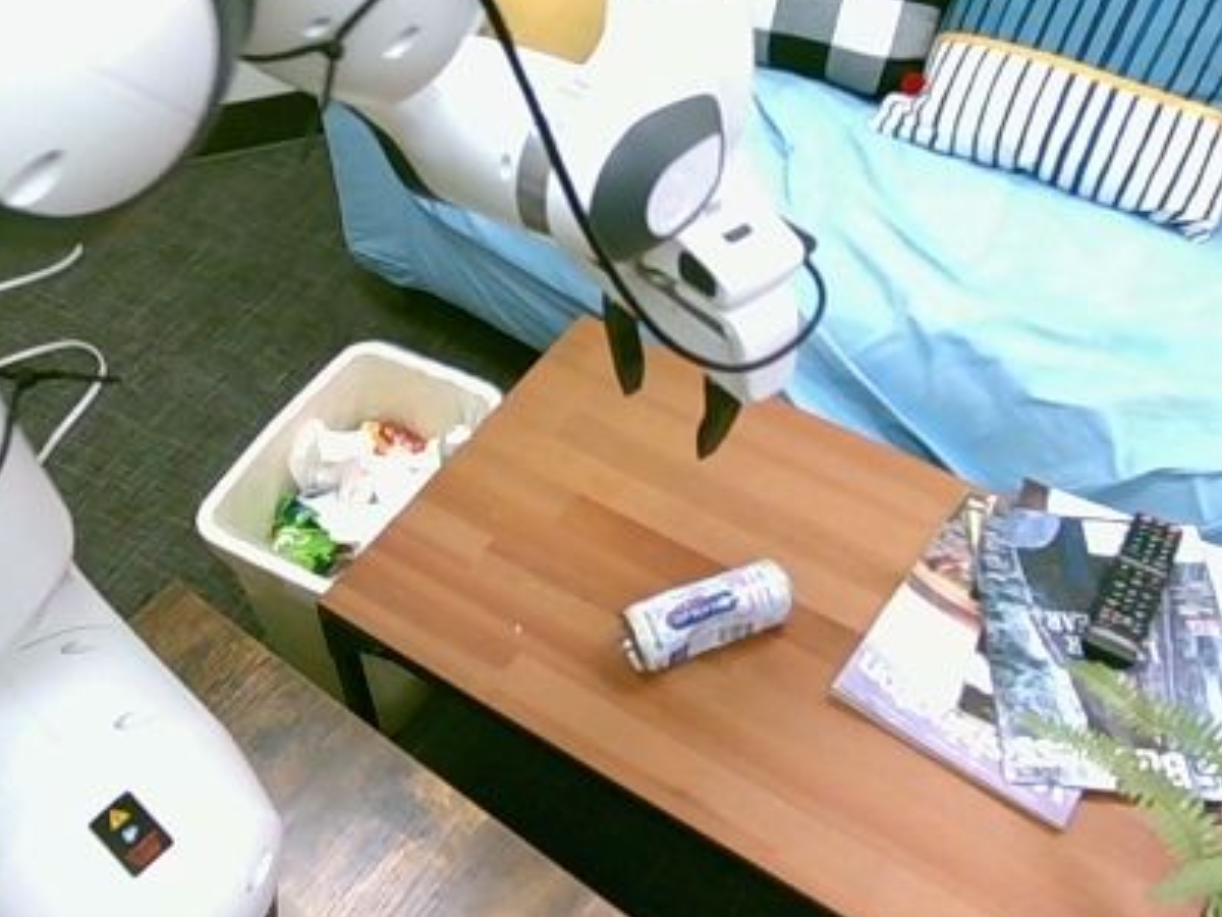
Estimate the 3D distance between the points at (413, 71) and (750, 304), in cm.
34.0
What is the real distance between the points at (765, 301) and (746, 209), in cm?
5.6
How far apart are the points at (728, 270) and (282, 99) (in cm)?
34.6
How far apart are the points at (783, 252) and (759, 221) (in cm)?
2.3
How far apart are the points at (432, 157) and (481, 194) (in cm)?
3.4
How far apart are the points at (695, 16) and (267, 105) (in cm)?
29.0
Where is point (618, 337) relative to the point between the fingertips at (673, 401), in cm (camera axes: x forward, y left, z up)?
-0.4, 4.1, 4.7
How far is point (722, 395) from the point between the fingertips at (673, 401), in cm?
7.7
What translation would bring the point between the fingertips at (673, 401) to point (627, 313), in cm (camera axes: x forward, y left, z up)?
-2.6, 3.6, 6.4
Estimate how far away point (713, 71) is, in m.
0.659
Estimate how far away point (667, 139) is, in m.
0.614
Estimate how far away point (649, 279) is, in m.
0.799
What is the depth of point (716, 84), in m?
0.666
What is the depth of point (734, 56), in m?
0.671
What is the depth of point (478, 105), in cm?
63.4
